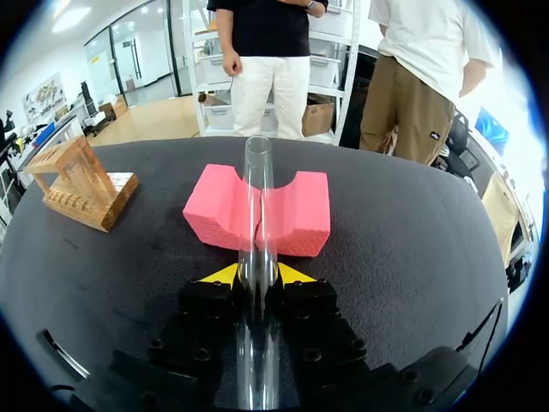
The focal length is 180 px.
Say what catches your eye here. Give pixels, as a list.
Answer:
- clear glass test tube (258, 171)

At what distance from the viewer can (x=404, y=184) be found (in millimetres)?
168

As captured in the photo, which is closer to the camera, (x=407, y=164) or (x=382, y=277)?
(x=382, y=277)

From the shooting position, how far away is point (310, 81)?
1.044m

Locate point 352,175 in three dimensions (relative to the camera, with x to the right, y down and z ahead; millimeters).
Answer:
(94, -26, 174)

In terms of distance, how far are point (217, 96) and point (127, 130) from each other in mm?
1821

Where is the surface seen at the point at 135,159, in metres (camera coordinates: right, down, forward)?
(-0.171, -0.055, 0.195)

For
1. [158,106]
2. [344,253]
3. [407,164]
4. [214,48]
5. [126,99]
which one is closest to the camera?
[344,253]

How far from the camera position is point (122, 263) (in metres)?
0.104

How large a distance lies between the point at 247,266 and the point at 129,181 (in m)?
0.151

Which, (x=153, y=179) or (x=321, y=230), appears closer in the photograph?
(x=321, y=230)

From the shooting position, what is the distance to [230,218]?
0.338 feet

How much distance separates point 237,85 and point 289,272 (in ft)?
2.928

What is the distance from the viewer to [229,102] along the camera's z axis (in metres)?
1.299

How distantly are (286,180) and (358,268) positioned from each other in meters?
0.098

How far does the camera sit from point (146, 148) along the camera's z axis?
0.688 feet

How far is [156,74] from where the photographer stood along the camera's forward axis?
2826 millimetres

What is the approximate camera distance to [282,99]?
811 mm
